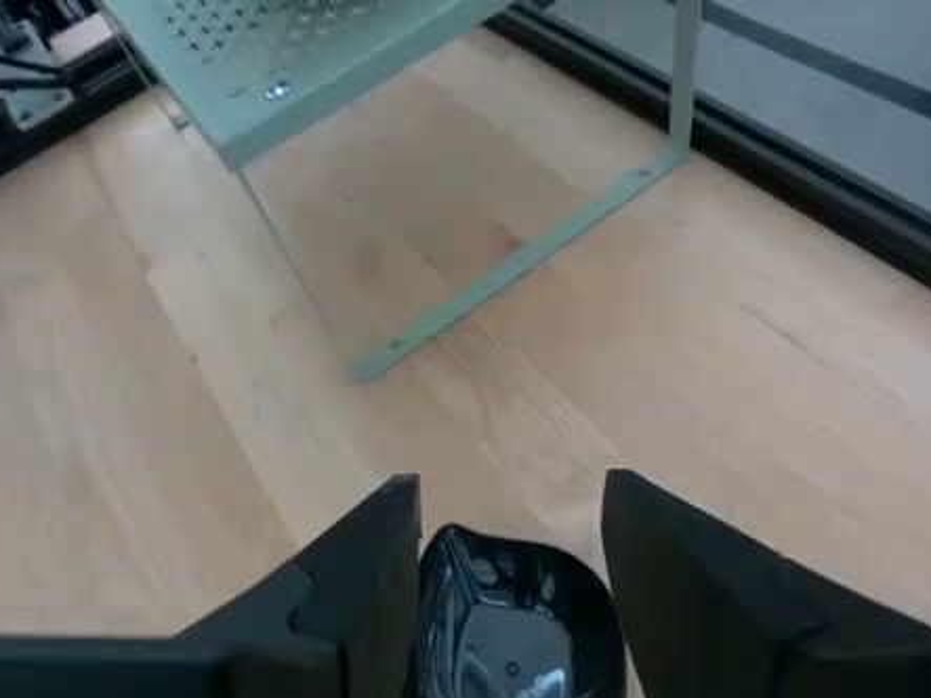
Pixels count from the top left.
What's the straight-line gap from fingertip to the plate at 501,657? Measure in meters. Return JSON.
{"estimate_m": 0.156}
